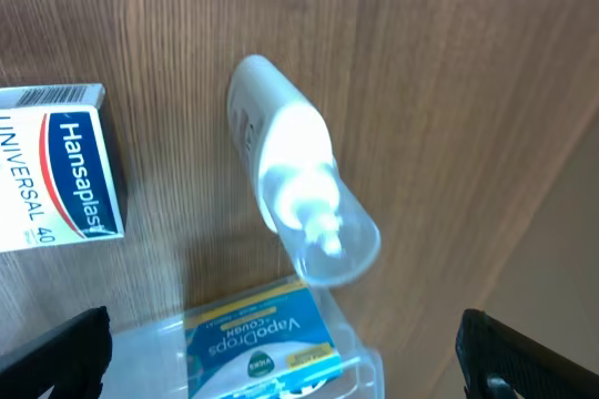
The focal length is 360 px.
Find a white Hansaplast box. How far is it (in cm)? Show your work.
Pixel: (22, 187)
Endpoints: (21, 87), (27, 247)
Apparent span = sqrt((27 - 21)**2 + (247 - 87)**2) = 160 px
Physical span ~ 8.3 cm
Depth = focal length * physical span / apparent span = 360 * 8.3 / 160 = 18.7 cm
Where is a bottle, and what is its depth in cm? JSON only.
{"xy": [313, 212], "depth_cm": 12.2}
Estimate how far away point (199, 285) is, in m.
0.298
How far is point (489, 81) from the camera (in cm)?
26.9
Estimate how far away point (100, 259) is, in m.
0.257
